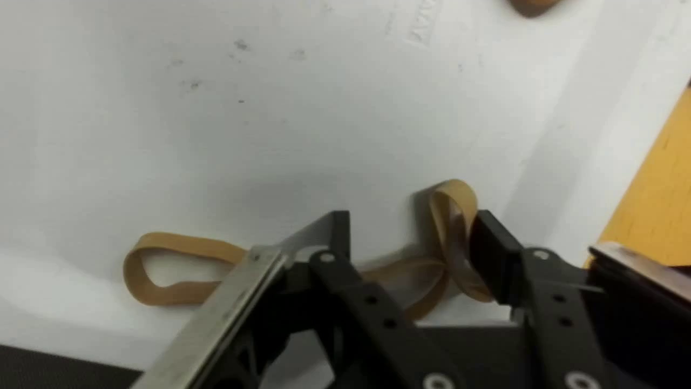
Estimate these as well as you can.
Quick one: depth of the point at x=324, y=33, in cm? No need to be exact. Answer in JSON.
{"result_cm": 14}
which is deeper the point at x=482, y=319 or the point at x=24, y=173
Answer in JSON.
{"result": "point at x=482, y=319"}
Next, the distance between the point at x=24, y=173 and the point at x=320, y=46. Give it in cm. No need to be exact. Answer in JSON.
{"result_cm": 12}
